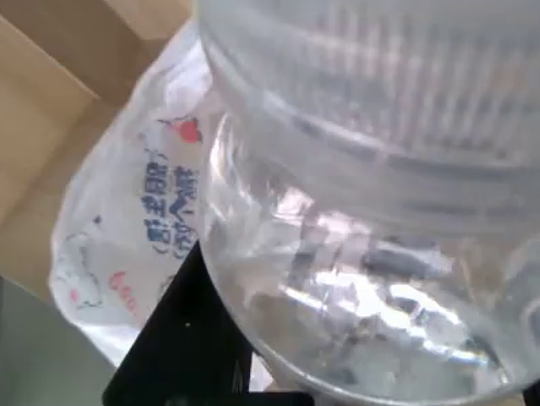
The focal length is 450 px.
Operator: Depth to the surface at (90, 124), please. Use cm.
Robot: 79 cm
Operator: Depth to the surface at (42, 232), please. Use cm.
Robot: 70 cm
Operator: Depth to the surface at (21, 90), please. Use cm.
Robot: 76 cm
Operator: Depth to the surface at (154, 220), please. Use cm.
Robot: 46 cm
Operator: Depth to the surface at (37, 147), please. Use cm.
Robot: 80 cm
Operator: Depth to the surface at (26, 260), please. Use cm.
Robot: 69 cm
